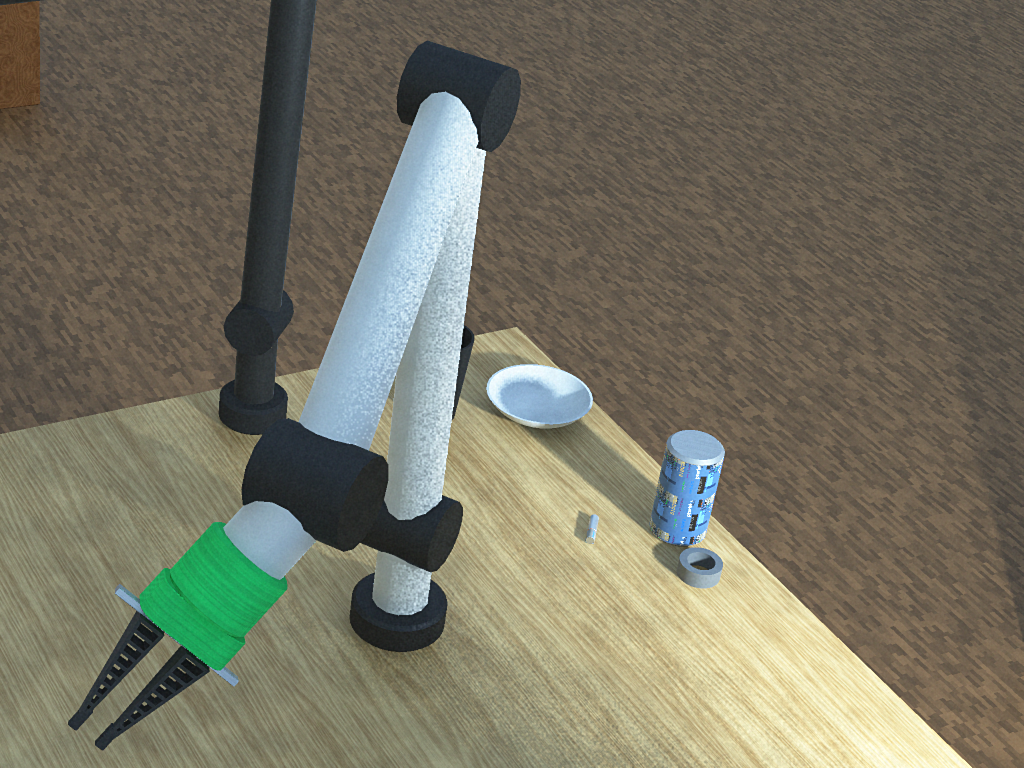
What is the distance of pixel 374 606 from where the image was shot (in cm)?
193.9

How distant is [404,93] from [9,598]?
702 millimetres

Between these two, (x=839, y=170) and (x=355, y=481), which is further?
(x=839, y=170)

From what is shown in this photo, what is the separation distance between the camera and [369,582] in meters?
1.970

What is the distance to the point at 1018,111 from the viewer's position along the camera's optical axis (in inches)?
223.54

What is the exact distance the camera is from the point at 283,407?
222.7cm

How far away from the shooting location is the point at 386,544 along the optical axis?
1881 millimetres

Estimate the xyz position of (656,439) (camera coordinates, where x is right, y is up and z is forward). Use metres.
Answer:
(0.302, -0.116, 3.942)

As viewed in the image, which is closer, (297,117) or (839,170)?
(297,117)

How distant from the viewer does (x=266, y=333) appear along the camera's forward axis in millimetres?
2146

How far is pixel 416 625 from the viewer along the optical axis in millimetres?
1923

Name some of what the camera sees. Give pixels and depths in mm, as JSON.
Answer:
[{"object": "can", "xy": [686, 487], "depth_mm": 2101}, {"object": "bowl", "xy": [539, 395], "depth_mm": 2369}]

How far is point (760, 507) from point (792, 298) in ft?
2.903

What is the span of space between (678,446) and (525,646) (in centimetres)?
29.7

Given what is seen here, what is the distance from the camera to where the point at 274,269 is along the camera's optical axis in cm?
212.0

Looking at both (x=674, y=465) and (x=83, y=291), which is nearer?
(x=674, y=465)

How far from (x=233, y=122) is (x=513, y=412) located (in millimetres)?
2793

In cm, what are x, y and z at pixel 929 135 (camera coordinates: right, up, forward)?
(120.5, 71.7, 544.2)
